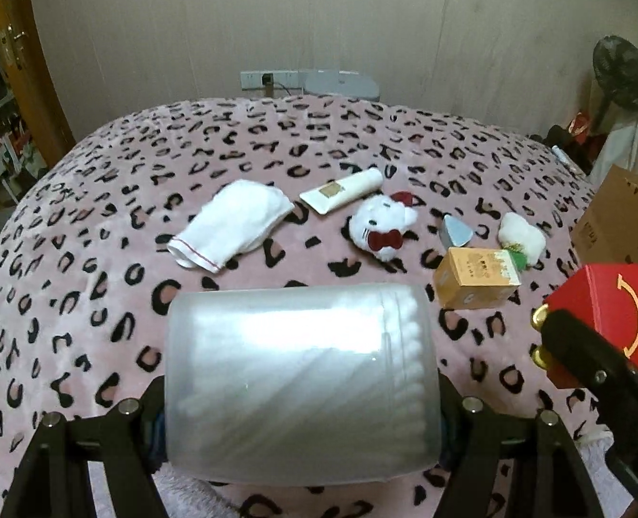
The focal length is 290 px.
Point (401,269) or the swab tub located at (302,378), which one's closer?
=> Going with the swab tub located at (302,378).
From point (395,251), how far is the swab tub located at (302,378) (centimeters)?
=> Best guess: 21.9 cm.
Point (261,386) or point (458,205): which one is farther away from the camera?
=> Point (458,205) sits farther back.
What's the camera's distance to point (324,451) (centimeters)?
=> The camera is 6.7 cm from point (324,451).
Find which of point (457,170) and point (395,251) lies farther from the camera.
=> I think point (457,170).
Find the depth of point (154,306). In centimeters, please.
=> The depth is 25.6 cm.
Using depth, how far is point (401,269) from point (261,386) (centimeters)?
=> 25.1 cm or so.
